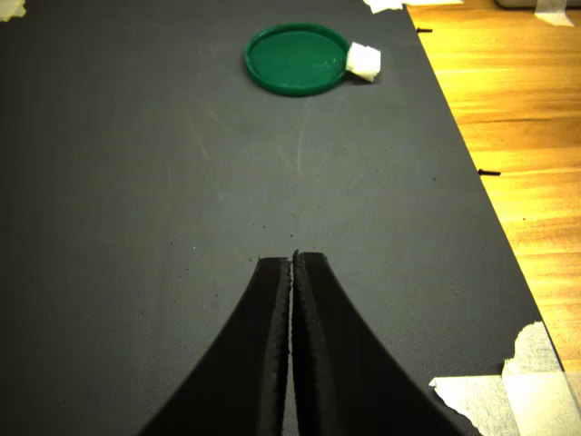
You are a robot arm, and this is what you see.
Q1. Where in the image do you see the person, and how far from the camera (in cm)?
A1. The camera can't see the person from here.

